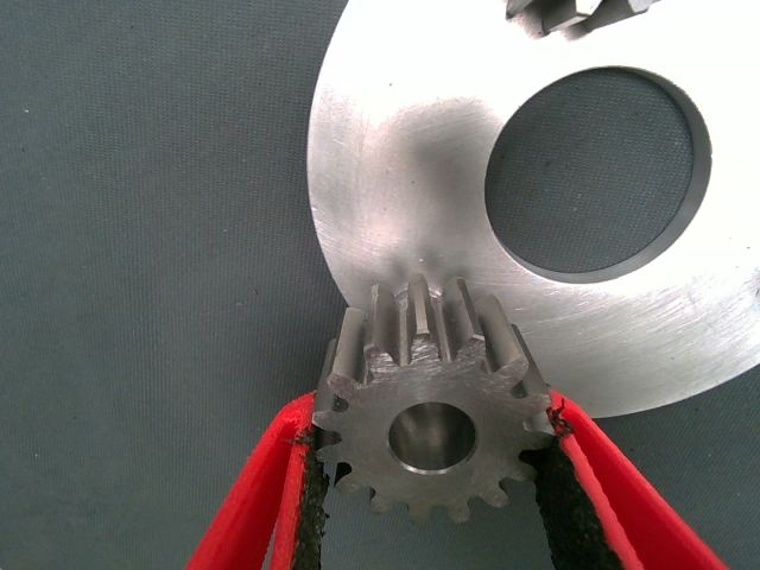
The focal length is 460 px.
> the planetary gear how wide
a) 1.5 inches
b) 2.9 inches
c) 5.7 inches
a
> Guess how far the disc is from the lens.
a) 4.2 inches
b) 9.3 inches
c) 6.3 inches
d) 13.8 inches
a
